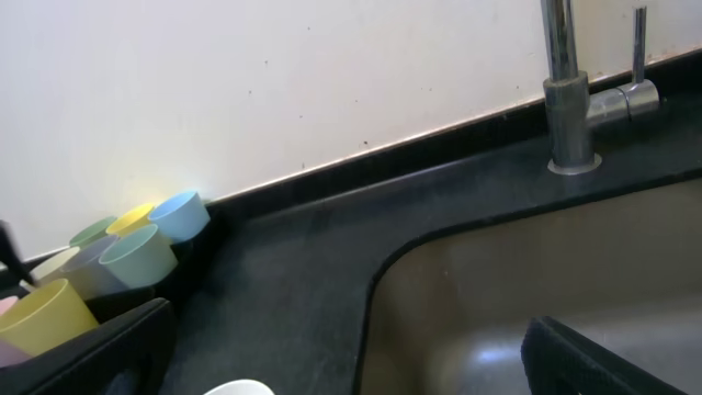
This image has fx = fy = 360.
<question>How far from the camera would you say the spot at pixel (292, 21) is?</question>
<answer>Its depth is about 43.6 centimetres.</answer>
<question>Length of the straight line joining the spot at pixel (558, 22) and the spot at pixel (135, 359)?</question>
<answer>It comes to 37.2 centimetres.</answer>
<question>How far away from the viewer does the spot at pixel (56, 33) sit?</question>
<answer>Roughly 49.0 centimetres from the viewpoint.</answer>
